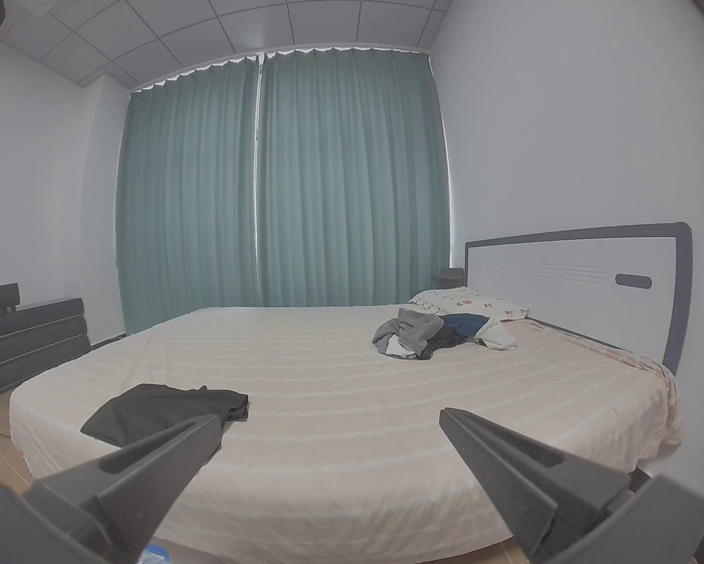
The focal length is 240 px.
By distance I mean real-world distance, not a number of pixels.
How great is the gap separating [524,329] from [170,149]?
3.088 m

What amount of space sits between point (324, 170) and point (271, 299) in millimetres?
1189

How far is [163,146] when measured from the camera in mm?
1756

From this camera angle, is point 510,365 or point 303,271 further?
point 303,271

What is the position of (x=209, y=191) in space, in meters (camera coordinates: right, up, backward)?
(-1.256, 0.832, -1.843)

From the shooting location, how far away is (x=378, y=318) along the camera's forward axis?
1302 mm

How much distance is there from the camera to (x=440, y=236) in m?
2.066

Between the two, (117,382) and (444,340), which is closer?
(117,382)

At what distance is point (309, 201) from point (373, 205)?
0.542 m

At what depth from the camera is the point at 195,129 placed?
5.833 ft

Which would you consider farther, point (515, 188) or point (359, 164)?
point (359, 164)

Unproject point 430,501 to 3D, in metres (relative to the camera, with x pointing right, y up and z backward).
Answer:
(0.127, -0.317, -0.262)

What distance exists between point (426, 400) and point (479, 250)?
1390 mm

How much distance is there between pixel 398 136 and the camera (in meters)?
1.944

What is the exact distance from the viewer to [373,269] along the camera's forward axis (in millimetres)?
2027

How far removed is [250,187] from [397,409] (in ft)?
6.630

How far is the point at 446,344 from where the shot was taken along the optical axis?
833 millimetres

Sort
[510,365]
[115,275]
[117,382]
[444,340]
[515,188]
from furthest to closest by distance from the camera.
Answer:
[115,275]
[515,188]
[444,340]
[510,365]
[117,382]

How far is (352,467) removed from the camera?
11.87 inches

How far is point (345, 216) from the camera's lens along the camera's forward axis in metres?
1.965

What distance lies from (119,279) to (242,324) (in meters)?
1.971

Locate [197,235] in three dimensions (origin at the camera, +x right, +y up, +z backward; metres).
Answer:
(-1.379, 0.441, -1.864)

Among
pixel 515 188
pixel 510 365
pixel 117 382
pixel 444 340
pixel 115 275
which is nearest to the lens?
pixel 117 382
